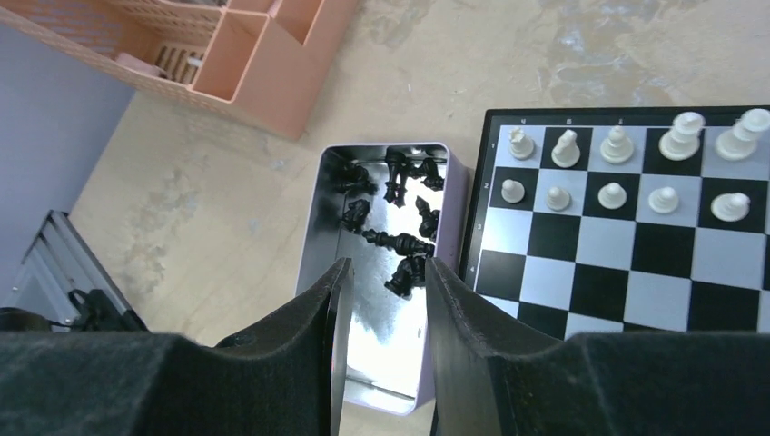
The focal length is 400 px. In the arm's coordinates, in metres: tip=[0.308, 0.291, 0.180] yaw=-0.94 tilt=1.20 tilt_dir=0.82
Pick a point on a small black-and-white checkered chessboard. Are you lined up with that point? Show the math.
Small black-and-white checkered chessboard: pixel (587, 268)
Spot straight below the gripper: (492, 296)
Error right in the picture ≈ 0.067 m
Error up in the picture ≈ 0.014 m
Picture right, in the arm's axes = (cos(yaw), sin(yaw)) = (cos(-0.94), sin(-0.94)) = (0.590, -0.808)
Picture up, in the arm's axes = (-sin(yaw), cos(yaw)) = (0.808, 0.590)
Move = error right × picture right + error up × picture up = 0.067 × (0.590, -0.808) + 0.014 × (0.808, 0.590) = (0.051, -0.046) m
Target = tip + move = (0.308, 0.291) + (0.051, -0.046) = (0.359, 0.245) m
Length of the move = √(0.051² + (-0.046)²) = 0.069 m
Lined up (within 0.02 m)? 0.069 ≥ 0.02, so no
